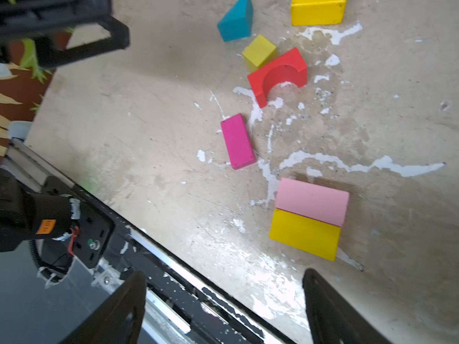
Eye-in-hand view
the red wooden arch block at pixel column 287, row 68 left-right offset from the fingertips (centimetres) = 7.6 to the right
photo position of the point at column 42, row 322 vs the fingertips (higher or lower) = lower
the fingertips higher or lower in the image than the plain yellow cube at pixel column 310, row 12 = lower
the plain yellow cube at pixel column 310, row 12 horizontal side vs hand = right
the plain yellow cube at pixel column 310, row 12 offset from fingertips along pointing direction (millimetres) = 219
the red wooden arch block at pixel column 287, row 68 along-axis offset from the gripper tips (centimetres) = 18.2
